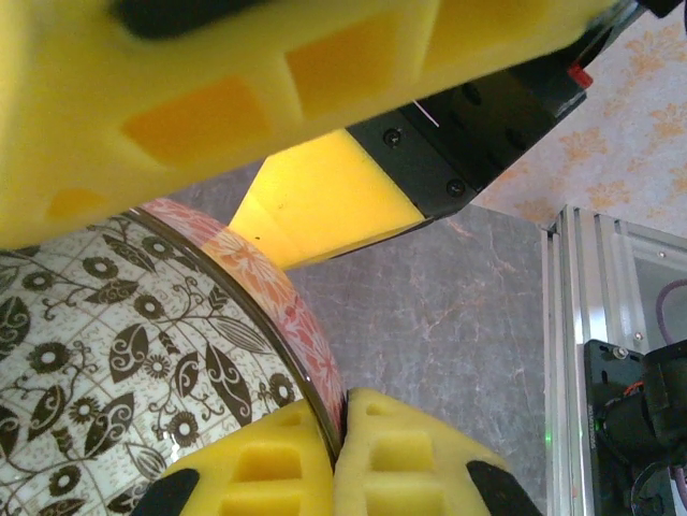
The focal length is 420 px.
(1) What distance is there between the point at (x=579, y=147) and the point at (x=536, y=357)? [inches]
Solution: Approx. 10.9 inches
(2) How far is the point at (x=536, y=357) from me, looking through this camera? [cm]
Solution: Approx. 46.3 centimeters
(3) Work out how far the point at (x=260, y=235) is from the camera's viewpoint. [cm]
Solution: Approx. 13.2 centimeters
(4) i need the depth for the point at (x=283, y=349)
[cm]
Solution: Approx. 7.4 centimeters
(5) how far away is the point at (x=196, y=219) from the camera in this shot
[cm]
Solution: Approx. 8.9 centimeters
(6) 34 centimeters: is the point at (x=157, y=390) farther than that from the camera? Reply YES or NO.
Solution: NO
